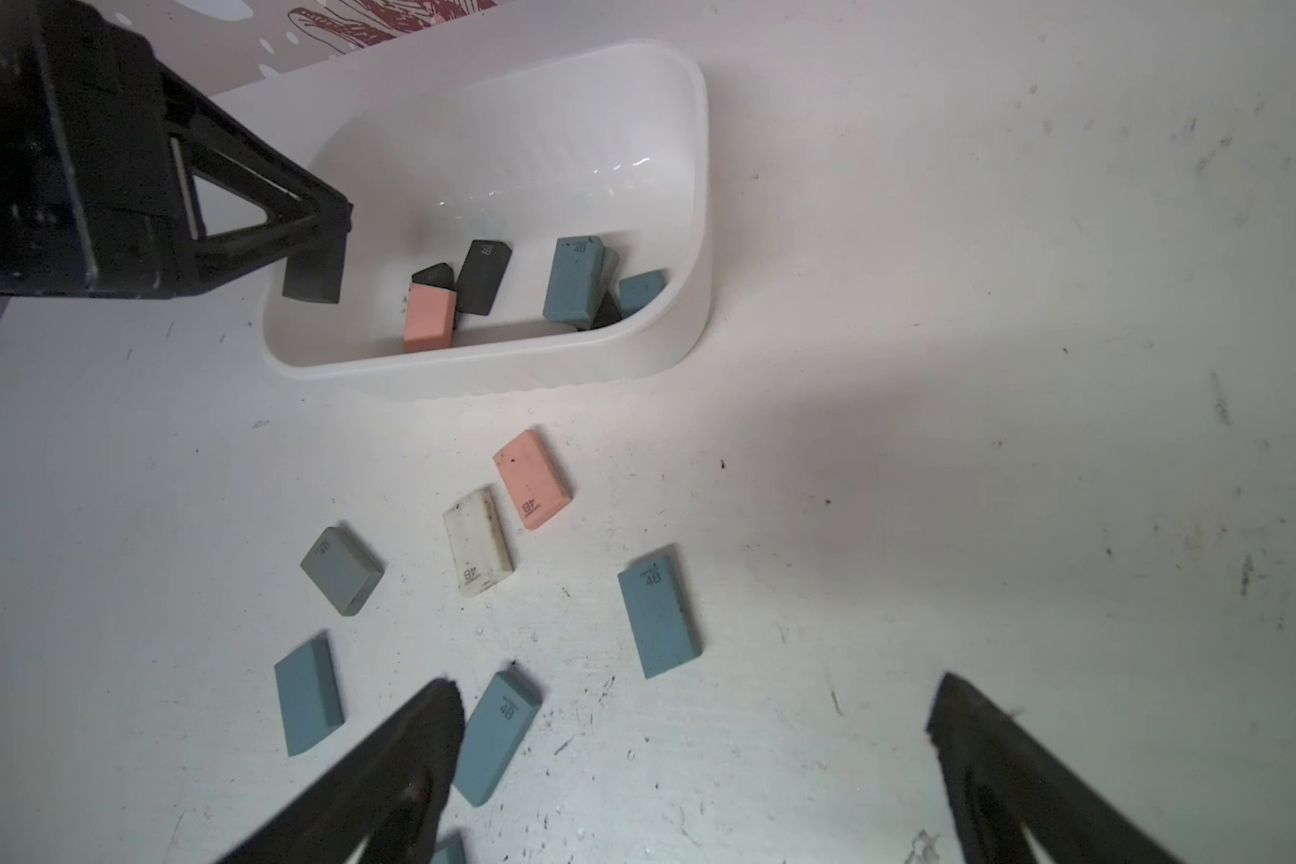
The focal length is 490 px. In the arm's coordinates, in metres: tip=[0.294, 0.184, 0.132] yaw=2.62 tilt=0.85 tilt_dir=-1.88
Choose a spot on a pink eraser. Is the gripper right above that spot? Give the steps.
Pink eraser: pixel (530, 478)
Where the gripper would land: (764, 660)
Error right in the picture ≈ -0.117 m
Error up in the picture ≈ 0.078 m
Picture right, in the arm's axes = (cos(yaw), sin(yaw)) = (cos(2.62), sin(2.62)) = (-0.867, 0.498)
Picture up, in the arm's axes = (-sin(yaw), cos(yaw)) = (-0.498, -0.867)
Move = error right × picture right + error up × picture up = -0.117 × (-0.867, 0.498) + 0.078 × (-0.498, -0.867) = (0.063, -0.126) m
Target = tip + move = (0.294, 0.184) + (0.063, -0.126) = (0.357, 0.058) m
Length of the move = √(0.063² + (-0.126)²) = 0.141 m
Lined up (within 0.02 m)? 0.141 ≥ 0.02, so no
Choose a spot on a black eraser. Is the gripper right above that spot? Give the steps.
Black eraser: pixel (487, 259)
Where the gripper would land: (764, 660)
Error right in the picture ≈ -0.162 m
Error up in the picture ≈ 0.210 m
Picture right, in the arm's axes = (cos(yaw), sin(yaw)) = (cos(2.62), sin(2.62)) = (-0.867, 0.498)
Picture up, in the arm's axes = (-sin(yaw), cos(yaw)) = (-0.498, -0.867)
Move = error right × picture right + error up × picture up = -0.162 × (-0.867, 0.498) + 0.210 × (-0.498, -0.867) = (0.036, -0.263) m
Target = tip + move = (0.294, 0.184) + (0.036, -0.263) = (0.330, -0.079) m
Length of the move = √(0.036² + (-0.263)²) = 0.265 m
Lined up (within 0.02 m)? 0.265 ≥ 0.02, so no
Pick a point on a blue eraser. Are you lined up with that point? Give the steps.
Blue eraser: pixel (501, 718)
Where the gripper would land: (764, 660)
Error right in the picture ≈ -0.118 m
Error up in the picture ≈ -0.025 m
Picture right, in the arm's axes = (cos(yaw), sin(yaw)) = (cos(2.62), sin(2.62)) = (-0.867, 0.498)
Picture up, in the arm's axes = (-sin(yaw), cos(yaw)) = (-0.498, -0.867)
Move = error right × picture right + error up × picture up = -0.118 × (-0.867, 0.498) + (-0.025) × (-0.498, -0.867) = (0.115, -0.037) m
Target = tip + move = (0.294, 0.184) + (0.115, -0.037) = (0.409, 0.147) m
Length of the move = √(0.115² + (-0.037)²) = 0.121 m
Lined up (within 0.02 m)? 0.121 ≥ 0.02, so no
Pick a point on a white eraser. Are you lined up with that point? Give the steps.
White eraser: pixel (472, 526)
Where the gripper would land: (764, 660)
Error right in the picture ≈ -0.147 m
Error up in the picture ≈ 0.056 m
Picture right, in the arm's axes = (cos(yaw), sin(yaw)) = (cos(2.62), sin(2.62)) = (-0.867, 0.498)
Picture up, in the arm's axes = (-sin(yaw), cos(yaw)) = (-0.498, -0.867)
Move = error right × picture right + error up × picture up = -0.147 × (-0.867, 0.498) + 0.056 × (-0.498, -0.867) = (0.100, -0.122) m
Target = tip + move = (0.294, 0.184) + (0.100, -0.122) = (0.394, 0.062) m
Length of the move = √(0.100² + (-0.122)²) = 0.158 m
Lined up (within 0.02 m)? 0.158 ≥ 0.02, so no
